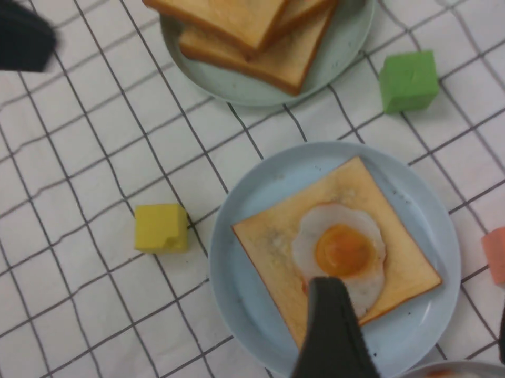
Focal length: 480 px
Nudging the green block at x=409, y=80 so it sits nearer the image's vertical centre line means moving it which way, left or right?
left
Viewed upside down, would the green block at x=409, y=80 look higher in the photo than the yellow block at x=161, y=222?
no
To retreat from the green block at x=409, y=80, should a gripper at the image's centre head left or right in the picture?
left
